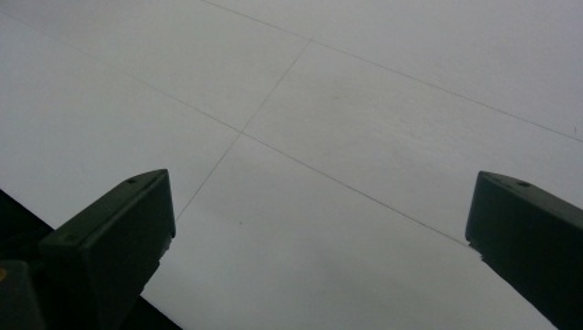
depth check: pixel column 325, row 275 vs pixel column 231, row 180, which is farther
Of pixel column 325, row 275 and pixel column 231, row 180, the one sitting further away is pixel column 231, row 180.
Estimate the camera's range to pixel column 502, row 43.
The distance between the lens and pixel column 502, row 43 is 8.4 inches.
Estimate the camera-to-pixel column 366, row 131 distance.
Pixel column 366, row 131 is at a depth of 7.5 inches.
